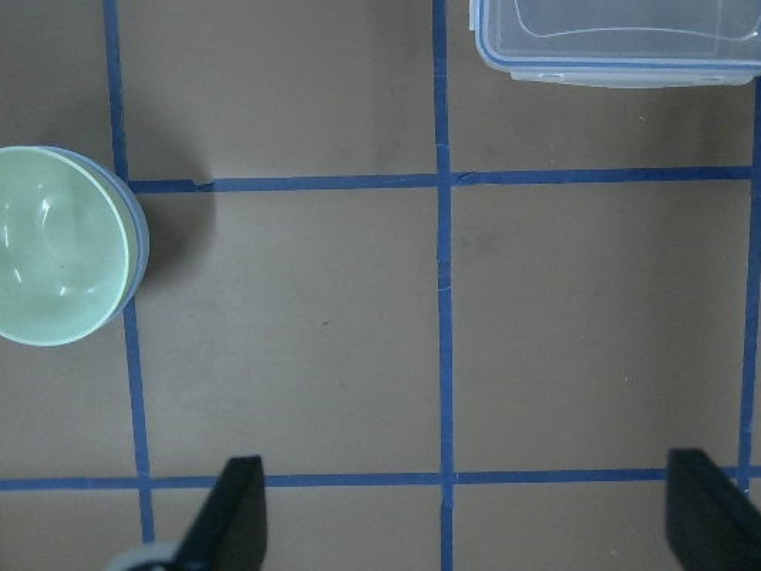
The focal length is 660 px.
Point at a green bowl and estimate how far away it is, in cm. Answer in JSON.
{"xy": [44, 239], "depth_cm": 50.0}
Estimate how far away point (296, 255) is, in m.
0.51
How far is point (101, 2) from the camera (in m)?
0.48
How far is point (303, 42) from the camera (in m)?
0.49
